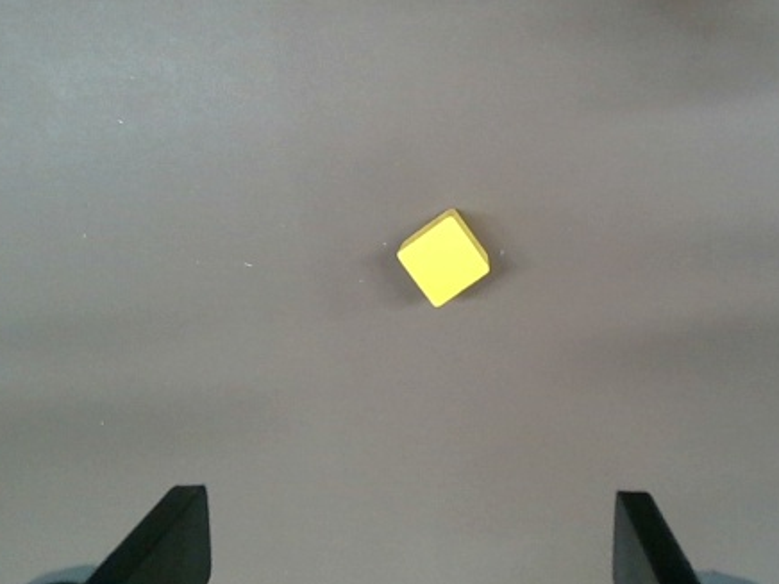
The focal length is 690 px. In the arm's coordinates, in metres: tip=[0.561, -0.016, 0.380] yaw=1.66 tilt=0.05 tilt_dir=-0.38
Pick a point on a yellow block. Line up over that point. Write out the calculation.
Yellow block: pixel (445, 261)
Spot straight below the gripper: (454, 265)
Error right in the picture ≈ -0.006 m
Error up in the picture ≈ 0.003 m
Picture right, in the arm's axes = (cos(yaw), sin(yaw)) = (cos(1.66), sin(1.66)) = (-0.089, 0.996)
Picture up, in the arm's axes = (-sin(yaw), cos(yaw)) = (-0.996, -0.089)
Move = error right · picture right + error up · picture up = -0.006 · (-0.089, 0.996) + 0.003 · (-0.996, -0.089) = (-0.002, -0.006) m
New position = tip + move = (0.561, -0.016) + (-0.002, -0.006) = (0.559, -0.022) m
Length of the move = √((-0.002)² + (-0.006)²) = 0.006 m
Lined up already (within 0.02 m)? 0.006 < 0.02, so yes
